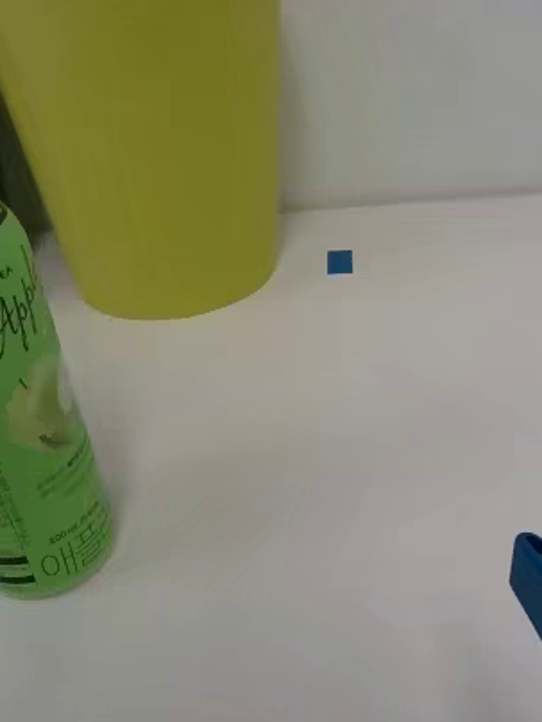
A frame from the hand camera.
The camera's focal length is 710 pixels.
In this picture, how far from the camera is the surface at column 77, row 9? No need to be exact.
Approximately 14in.
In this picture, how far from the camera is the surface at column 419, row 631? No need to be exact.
Approximately 11in.
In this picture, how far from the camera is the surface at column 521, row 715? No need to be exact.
Approximately 10in.
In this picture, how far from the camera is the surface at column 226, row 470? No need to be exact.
Approximately 14in.
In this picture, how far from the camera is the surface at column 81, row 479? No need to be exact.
Approximately 11in.
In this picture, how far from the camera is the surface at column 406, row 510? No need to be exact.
Approximately 13in.
